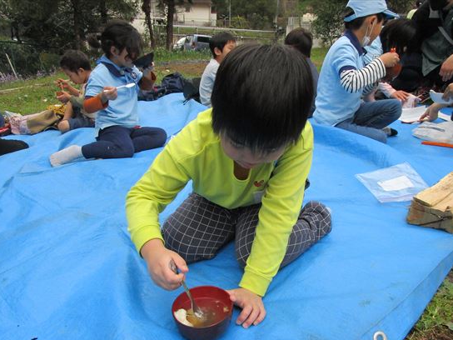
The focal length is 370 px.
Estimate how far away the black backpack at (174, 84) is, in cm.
502.0
